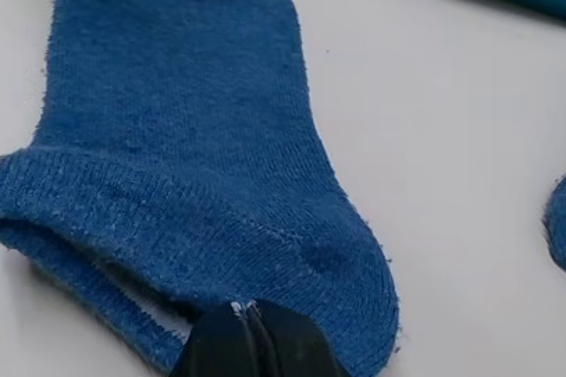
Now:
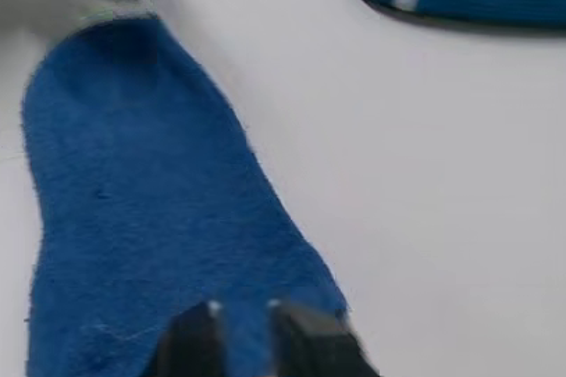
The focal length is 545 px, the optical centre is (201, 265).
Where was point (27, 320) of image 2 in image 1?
moved
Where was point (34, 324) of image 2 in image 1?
moved
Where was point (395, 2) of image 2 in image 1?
out of view
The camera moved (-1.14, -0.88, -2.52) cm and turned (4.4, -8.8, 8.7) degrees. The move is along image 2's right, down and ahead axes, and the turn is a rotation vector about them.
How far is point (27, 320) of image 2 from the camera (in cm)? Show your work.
In image 1: it moved, so can't triangulate
Depth ≈ 15.0 cm
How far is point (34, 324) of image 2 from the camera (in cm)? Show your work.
In image 1: it moved, so can't triangulate
Depth ≈ 14.6 cm
